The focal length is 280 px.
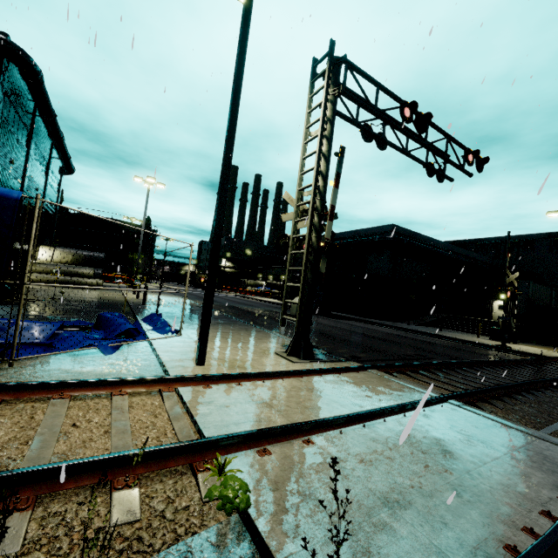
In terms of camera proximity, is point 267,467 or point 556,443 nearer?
point 267,467

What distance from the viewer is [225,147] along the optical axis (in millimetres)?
6363

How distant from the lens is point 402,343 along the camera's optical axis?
16094 millimetres

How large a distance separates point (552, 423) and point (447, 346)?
468 inches

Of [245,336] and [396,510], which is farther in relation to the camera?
[245,336]

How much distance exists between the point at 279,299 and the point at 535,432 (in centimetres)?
4532

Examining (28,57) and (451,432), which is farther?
(28,57)

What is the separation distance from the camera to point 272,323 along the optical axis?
59.1 ft

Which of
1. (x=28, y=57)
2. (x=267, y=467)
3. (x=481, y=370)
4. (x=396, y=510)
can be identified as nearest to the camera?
(x=396, y=510)

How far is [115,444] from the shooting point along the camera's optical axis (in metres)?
3.13

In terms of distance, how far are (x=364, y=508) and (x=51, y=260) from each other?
114ft

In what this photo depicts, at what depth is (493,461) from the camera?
3641mm

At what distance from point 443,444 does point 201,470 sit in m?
3.34

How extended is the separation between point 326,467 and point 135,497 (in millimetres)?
1891

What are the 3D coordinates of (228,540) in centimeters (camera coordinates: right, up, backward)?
(-40, -208, -222)

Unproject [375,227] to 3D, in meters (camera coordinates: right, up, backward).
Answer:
(11.24, 5.95, -32.56)

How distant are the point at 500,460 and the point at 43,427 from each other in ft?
18.8

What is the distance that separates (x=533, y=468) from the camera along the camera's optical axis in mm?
3592

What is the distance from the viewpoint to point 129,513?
226 cm

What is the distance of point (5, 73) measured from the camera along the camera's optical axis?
17.0 metres

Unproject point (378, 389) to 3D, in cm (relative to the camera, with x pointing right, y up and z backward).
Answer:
(218, -241, -609)

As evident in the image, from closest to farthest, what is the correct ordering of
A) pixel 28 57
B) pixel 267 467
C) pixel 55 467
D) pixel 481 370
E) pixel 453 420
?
1. pixel 55 467
2. pixel 267 467
3. pixel 453 420
4. pixel 481 370
5. pixel 28 57

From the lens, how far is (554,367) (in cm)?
1338
